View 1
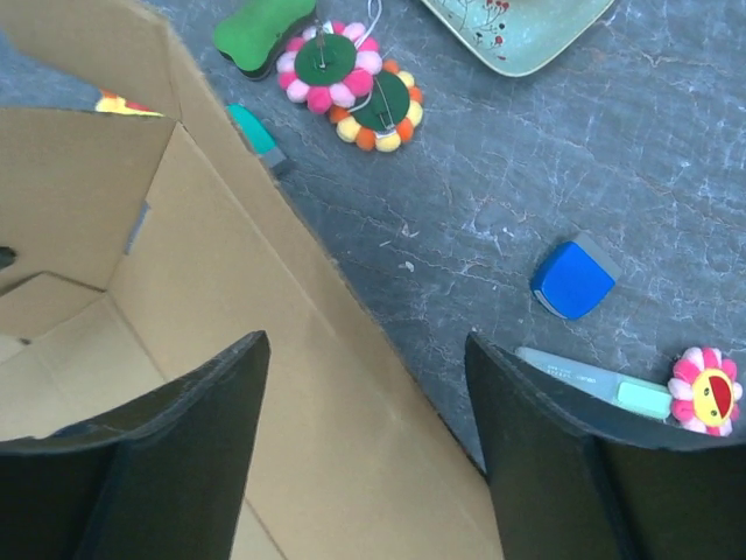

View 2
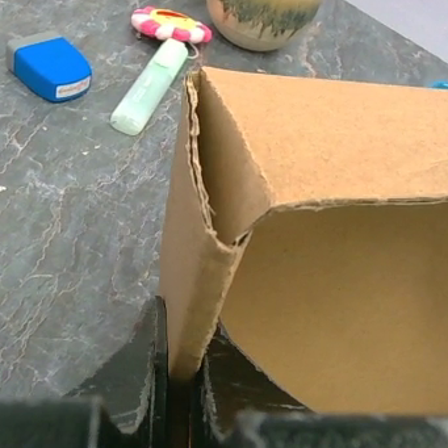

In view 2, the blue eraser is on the left.
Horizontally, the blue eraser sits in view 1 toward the right.
